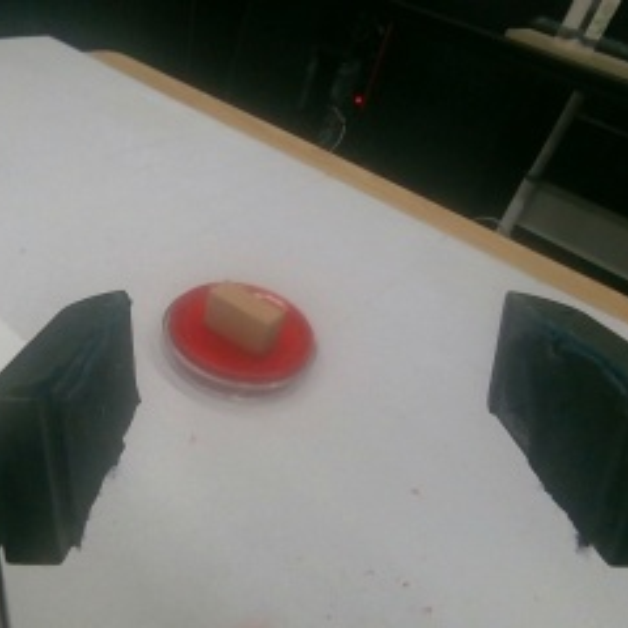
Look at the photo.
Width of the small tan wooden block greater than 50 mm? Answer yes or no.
No
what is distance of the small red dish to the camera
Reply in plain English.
In camera coordinates, the small red dish has a depth of 266 mm.
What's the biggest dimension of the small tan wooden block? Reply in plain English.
A ruler laid along the small tan wooden block would read about 38 mm.
